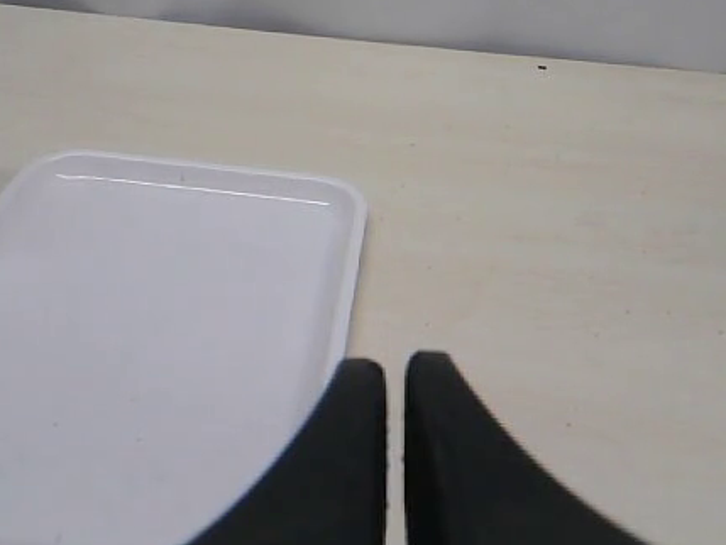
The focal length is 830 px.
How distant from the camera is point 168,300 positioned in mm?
395

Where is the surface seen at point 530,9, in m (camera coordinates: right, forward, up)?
(0.130, 0.640, 0.205)

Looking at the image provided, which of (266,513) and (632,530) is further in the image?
(632,530)

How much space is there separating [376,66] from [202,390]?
346mm

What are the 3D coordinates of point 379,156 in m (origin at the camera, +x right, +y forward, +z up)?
(0.011, 0.517, 0.073)

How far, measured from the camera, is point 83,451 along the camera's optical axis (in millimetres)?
321

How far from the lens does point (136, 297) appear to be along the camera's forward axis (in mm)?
395

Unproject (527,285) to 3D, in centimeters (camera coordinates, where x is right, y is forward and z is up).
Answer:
(8.4, 42.7, -0.6)

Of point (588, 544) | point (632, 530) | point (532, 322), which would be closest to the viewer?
point (588, 544)

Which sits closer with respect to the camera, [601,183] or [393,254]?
[393,254]

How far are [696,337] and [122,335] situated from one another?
26.9cm

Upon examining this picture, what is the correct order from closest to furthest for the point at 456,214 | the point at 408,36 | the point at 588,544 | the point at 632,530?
the point at 588,544, the point at 632,530, the point at 456,214, the point at 408,36

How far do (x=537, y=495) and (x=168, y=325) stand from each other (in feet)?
1.047

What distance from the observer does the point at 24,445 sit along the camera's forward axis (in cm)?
32.1

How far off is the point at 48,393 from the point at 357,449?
11.30 inches

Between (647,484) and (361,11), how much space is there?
443 mm

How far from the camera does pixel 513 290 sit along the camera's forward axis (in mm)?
422

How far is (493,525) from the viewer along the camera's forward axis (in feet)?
0.238

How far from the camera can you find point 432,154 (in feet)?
1.720

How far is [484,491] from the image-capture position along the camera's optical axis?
7.9cm

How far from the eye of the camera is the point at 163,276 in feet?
1.337

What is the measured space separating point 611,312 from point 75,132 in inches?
13.10

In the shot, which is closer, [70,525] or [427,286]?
[70,525]
